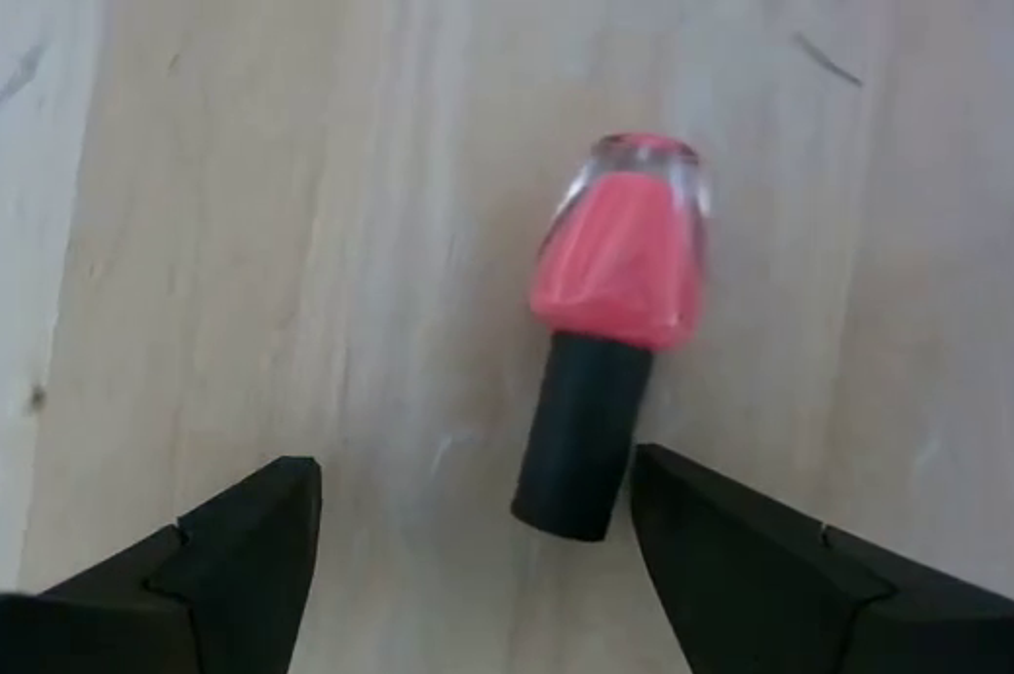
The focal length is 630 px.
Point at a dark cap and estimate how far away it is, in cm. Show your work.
Position in the image: (580, 439)
Endpoints: (555, 533), (605, 339)
Size in the image = √((605 − 555)² + (533 − 339)²) = 200 px
Actual size ≈ 3.1 cm
Distance = focal length × actual size ÷ size in the image = 630 × 3.1 ÷ 200 = 9.8 cm
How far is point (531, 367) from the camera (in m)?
0.107
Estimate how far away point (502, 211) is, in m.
0.108
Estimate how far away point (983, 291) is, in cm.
10.1
